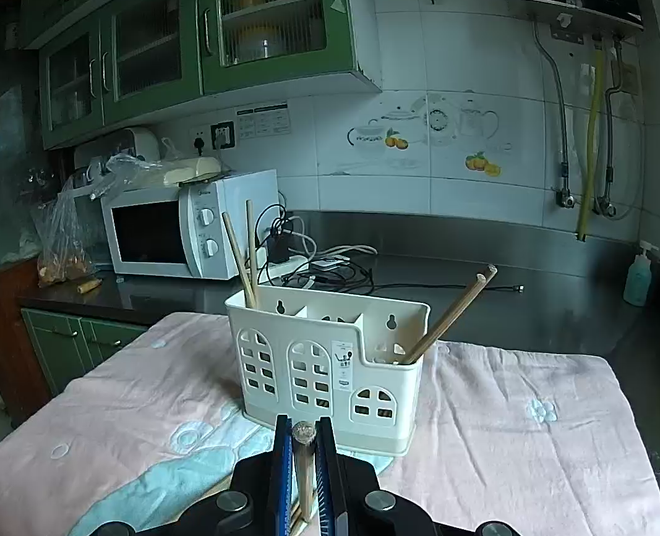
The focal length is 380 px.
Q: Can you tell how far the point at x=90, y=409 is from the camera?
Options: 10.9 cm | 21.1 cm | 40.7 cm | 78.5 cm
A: 40.7 cm
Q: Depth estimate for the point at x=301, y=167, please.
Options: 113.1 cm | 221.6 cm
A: 113.1 cm
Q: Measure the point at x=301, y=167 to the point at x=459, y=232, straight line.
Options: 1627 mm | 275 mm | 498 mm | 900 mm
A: 498 mm
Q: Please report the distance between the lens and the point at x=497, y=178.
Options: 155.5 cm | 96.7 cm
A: 96.7 cm
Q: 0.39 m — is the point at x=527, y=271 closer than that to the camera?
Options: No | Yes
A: No
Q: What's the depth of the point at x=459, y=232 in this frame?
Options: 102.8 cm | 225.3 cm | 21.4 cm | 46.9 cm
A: 102.8 cm
